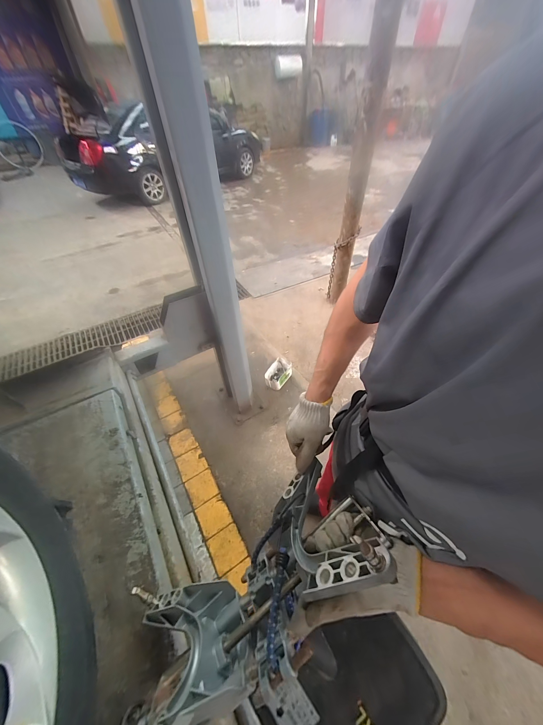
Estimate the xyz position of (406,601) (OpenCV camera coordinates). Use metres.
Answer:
(0.166, 0.292, 0.309)

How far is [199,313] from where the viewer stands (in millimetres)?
1126

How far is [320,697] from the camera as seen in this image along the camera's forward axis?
16.10 inches

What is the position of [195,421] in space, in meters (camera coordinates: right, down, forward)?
(-0.488, 0.376, 1.609)

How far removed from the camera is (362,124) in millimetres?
1560

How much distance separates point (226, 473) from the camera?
1.349 meters

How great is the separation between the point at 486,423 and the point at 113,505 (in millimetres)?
732

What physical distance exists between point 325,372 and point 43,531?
0.586 m

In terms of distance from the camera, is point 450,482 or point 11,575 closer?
point 450,482

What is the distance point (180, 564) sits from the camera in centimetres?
58.2

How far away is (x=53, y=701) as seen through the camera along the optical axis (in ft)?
1.101

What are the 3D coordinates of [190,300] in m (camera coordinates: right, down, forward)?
(-0.340, -0.259, 1.052)

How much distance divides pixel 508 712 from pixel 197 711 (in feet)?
4.110

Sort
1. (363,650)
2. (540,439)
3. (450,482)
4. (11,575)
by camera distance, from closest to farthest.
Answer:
1. (540,439)
2. (450,482)
3. (11,575)
4. (363,650)

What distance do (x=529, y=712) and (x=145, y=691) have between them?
1279mm

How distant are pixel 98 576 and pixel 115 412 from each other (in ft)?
1.348

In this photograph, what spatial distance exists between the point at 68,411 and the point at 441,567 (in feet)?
3.200

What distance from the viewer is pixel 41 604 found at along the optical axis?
0.388m

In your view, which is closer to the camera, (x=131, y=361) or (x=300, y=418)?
(x=300, y=418)

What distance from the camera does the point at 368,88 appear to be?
144.9 centimetres

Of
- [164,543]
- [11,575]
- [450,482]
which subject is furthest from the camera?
[164,543]

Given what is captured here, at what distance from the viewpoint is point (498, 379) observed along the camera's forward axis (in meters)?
0.188

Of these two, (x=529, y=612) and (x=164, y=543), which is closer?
(x=529, y=612)
